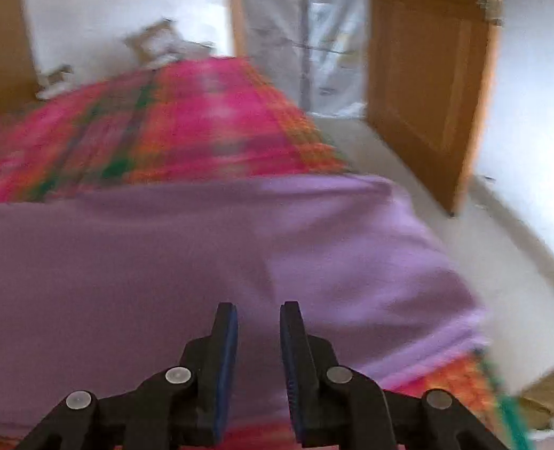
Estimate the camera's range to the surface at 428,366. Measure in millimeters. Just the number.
132
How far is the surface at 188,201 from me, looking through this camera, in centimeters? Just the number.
20.8
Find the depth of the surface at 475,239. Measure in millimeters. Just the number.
1178
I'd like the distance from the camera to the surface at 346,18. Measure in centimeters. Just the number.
166.6
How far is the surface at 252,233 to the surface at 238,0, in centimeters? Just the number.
149.4
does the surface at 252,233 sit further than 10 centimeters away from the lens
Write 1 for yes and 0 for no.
1
